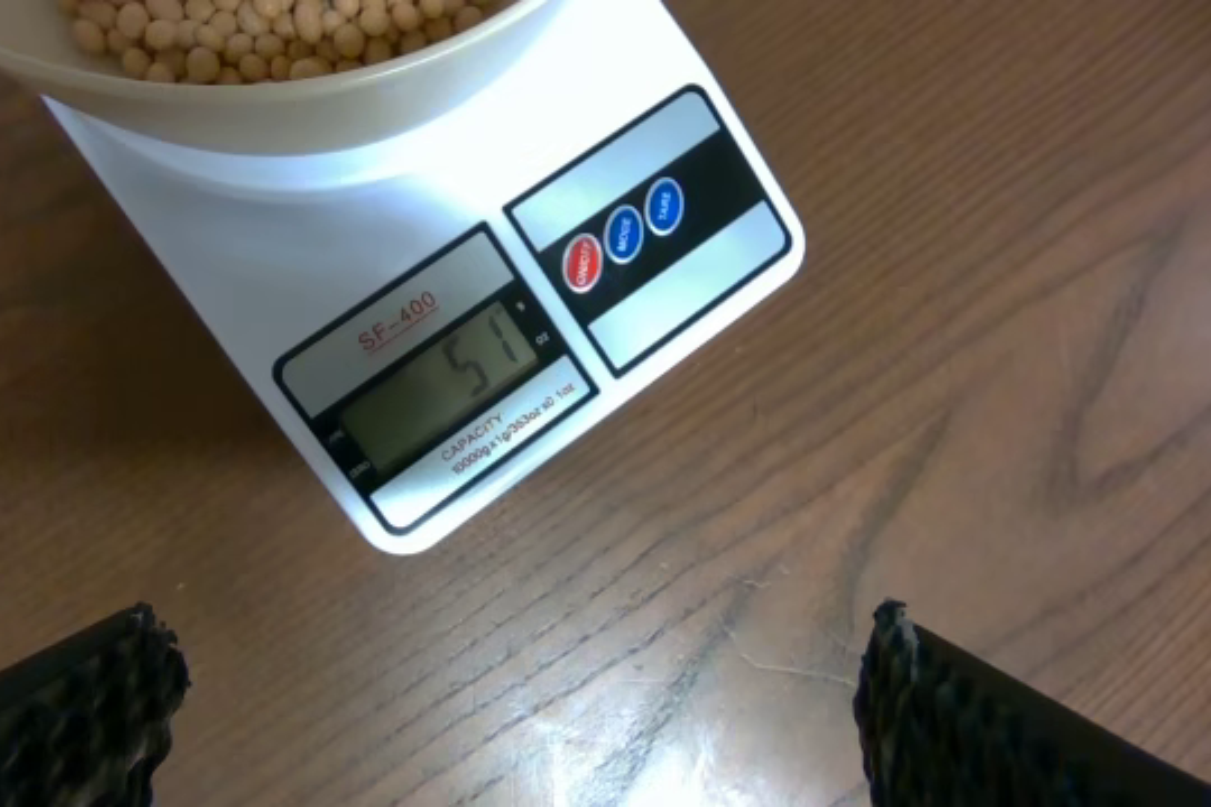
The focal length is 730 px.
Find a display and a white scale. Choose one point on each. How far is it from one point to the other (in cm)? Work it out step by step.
Display: pixel (478, 359), depth ≈ 19.4 cm
White scale: pixel (454, 281), depth ≈ 19.2 cm
Offset in the image plane ≈ 2.2 cm
Depth offset = 19.4 − 19.2 = 0.2 cm
Distance = √(offset in the image plane² + depth offset²) = √(2.2² + 0.2²) = 2.2 cm
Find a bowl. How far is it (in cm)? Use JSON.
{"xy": [344, 110], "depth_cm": 12.0}
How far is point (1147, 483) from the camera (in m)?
0.241
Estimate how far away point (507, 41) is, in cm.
12.1
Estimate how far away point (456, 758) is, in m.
0.201
